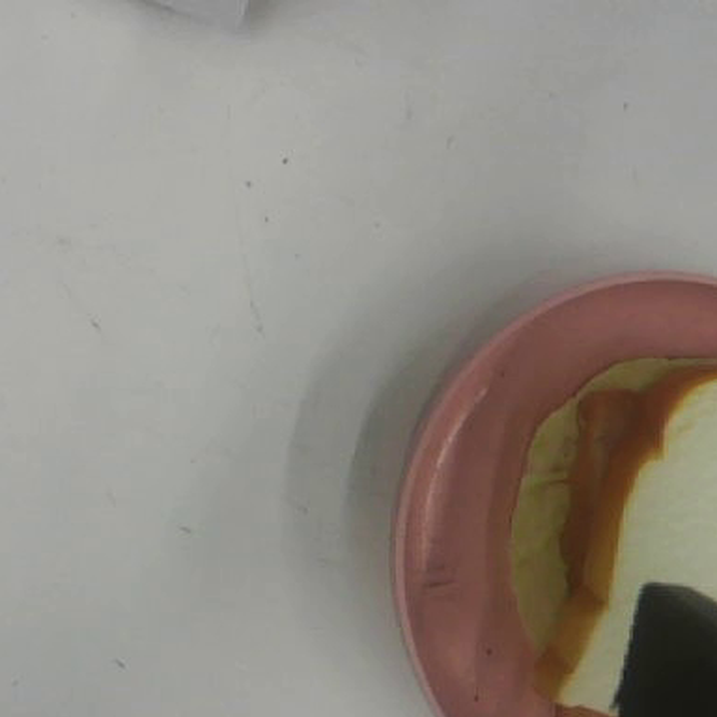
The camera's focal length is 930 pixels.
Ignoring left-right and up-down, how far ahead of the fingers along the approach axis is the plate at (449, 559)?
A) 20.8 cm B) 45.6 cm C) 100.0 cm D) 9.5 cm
A) 20.8 cm
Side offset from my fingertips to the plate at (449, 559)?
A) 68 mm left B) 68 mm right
B) 68 mm right
